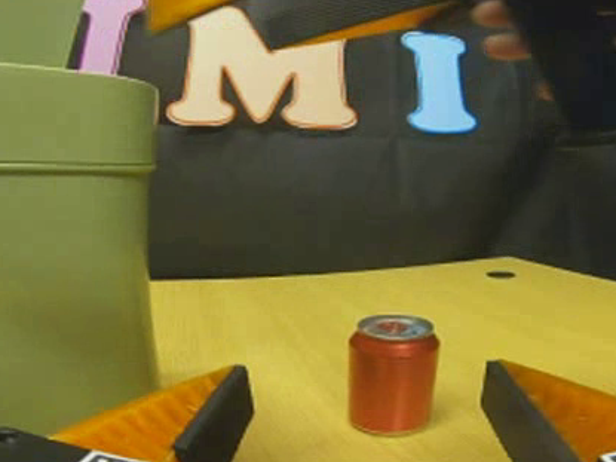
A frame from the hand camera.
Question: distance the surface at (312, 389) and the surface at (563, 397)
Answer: Best guess: 307 millimeters.

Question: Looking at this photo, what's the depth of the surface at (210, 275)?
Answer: Its depth is about 832 millimeters.

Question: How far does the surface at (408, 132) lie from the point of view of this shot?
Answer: 872 millimeters from the camera.

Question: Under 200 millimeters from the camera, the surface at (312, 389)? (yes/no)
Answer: No.

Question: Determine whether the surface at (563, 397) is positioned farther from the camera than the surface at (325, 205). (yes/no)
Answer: No.

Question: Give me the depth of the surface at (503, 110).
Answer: The camera is 895 millimeters from the surface at (503, 110).

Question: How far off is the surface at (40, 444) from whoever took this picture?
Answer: 83 millimeters from the camera.

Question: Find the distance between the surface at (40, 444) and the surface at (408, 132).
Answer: Looks like 874 millimeters.

